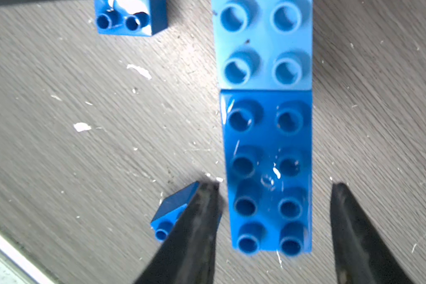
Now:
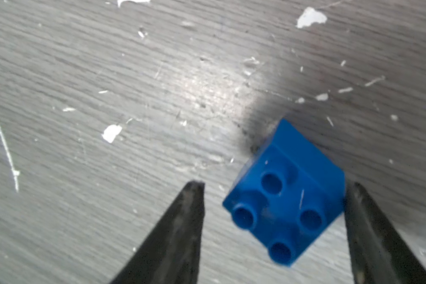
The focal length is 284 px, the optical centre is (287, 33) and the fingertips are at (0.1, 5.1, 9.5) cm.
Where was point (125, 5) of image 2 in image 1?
[133, 71]
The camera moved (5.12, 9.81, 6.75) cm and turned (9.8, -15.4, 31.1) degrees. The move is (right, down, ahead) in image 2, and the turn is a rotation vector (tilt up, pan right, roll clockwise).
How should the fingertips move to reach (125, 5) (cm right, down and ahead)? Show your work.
In image 1: (133, 71)
Lens distortion: small
Without the rotation = (133, 71) rotated by (-9.8, 15.4, -31.1) degrees = (264, 168)
Shift in y = 168 - 5 = 163 px
Pixels from centre = 168 - 33 = 135 px
Depth = (focal length * move down - pixels from centre * move ahead) / shift = (284 * 9.81 - 135 * 6.75) / 163 = (2786.04 - 911.25) / 163 = 1874.79 / 163 = 11.5 cm
Right of the camera = (x - centre x) * depth / focal length = (125 - 287) * 11.5 / 284 = -6.6 cm
Down from the camera = (y - centre y) * depth / focal length = (5 - 33) * 11.5 / 284 = -1.1 cm
Offset = (right, down, depth) - fingertips = (-6.6, -1.1, 11.5) - (0.1, 5.1, 9.5) = (-6.7, -6.2, 2.0) cm
Between the fingers? no
